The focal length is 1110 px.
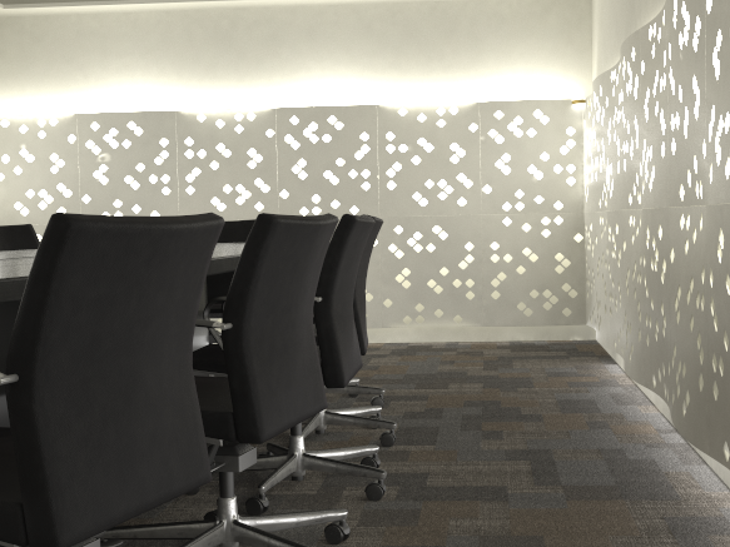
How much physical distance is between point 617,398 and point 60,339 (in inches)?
129

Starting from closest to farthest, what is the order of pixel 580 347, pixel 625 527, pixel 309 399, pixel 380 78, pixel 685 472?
1. pixel 309 399
2. pixel 625 527
3. pixel 685 472
4. pixel 580 347
5. pixel 380 78

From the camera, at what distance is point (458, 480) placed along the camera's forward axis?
313 cm

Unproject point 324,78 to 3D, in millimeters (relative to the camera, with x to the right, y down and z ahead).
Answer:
(-237, -1163, 6637)

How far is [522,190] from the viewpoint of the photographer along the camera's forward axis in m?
6.41

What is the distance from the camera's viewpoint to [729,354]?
8.50 feet

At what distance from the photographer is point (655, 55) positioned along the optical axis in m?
3.71

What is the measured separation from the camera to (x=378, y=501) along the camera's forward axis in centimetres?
292

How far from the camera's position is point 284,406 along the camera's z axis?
228cm

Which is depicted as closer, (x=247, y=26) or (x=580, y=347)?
(x=580, y=347)

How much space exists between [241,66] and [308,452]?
4036mm

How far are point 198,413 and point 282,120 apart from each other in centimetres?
482

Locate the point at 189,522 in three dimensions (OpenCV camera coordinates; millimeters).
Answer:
(-377, 538, 2410)

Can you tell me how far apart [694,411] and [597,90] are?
269 cm

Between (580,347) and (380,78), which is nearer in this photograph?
(580,347)

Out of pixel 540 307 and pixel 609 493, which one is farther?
pixel 540 307

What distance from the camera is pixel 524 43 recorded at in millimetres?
6498

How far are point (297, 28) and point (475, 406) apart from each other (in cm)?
315

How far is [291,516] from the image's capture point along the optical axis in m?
2.47

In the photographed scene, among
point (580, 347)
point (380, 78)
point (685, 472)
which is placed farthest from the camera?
point (380, 78)

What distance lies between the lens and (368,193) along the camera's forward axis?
6.50 metres

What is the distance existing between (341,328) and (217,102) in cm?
407

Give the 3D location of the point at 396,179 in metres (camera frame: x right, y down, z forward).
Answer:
(0.18, -0.55, 6.47)
